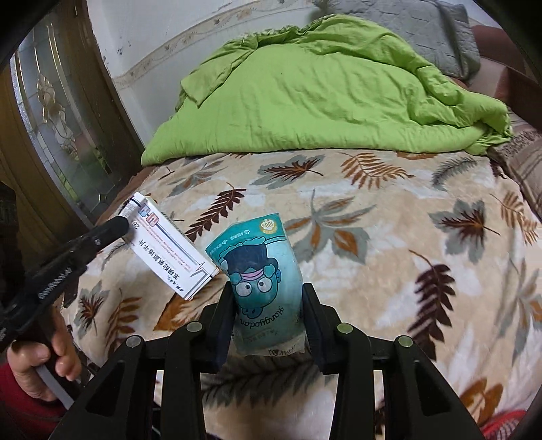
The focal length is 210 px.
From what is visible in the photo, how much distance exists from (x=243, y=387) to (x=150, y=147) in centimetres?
80.7

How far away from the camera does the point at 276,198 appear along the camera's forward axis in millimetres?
372

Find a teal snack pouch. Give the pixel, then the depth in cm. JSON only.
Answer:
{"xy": [257, 257], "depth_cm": 10.9}

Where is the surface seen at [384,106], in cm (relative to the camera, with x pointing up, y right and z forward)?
(35.5, 32.7, 42.7)

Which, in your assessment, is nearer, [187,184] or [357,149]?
[357,149]

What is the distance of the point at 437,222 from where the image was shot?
23.8 cm

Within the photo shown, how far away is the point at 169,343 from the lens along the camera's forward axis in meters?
0.066

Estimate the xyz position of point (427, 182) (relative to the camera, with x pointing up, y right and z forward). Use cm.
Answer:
(10.0, 31.0, 30.5)

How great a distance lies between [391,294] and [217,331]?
0.650ft

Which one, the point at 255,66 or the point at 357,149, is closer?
the point at 357,149

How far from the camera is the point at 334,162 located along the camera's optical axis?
0.412 meters

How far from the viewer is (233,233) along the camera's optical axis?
0.114 meters

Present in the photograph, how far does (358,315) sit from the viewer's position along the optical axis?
190 millimetres

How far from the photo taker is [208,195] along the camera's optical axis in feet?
1.393

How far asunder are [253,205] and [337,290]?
0.220m

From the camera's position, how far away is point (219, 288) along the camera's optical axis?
0.261m

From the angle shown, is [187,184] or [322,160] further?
[187,184]

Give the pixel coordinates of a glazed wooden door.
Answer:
(61, 112)

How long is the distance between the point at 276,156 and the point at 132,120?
1016mm
